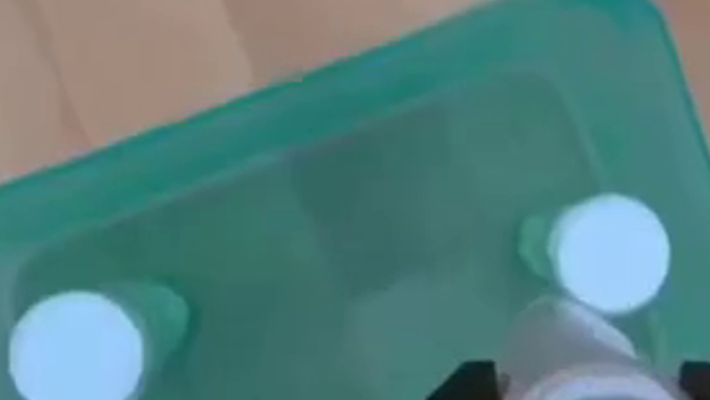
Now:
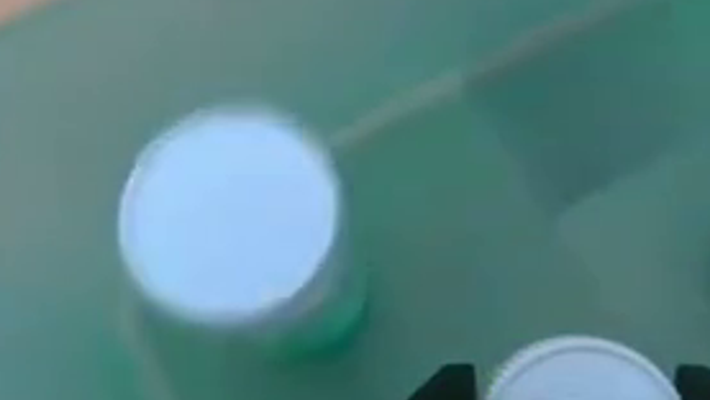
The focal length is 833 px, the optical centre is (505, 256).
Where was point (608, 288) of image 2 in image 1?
[365, 357]
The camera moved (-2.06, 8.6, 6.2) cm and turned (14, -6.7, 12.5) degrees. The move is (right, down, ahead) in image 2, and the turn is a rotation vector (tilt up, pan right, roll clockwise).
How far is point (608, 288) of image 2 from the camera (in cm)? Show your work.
Match in image 1: (365, 357)
Lens distortion: small
Corrected for the turn = (365, 357) rotated by (-14, 6.7, -12.5) degrees = (507, 590)
Disparity in y = 590 - 288 = 302 px
Pixels from centre = 590 - 256 = 334 px
Depth = (focal length * move down - pixels from centre * move ahead) / disparity = (833 * 8.6 - 334 * 6.2) / 302 = (7163.8 - 2070.8) / 302 = 5093 / 302 = 16.9 cm
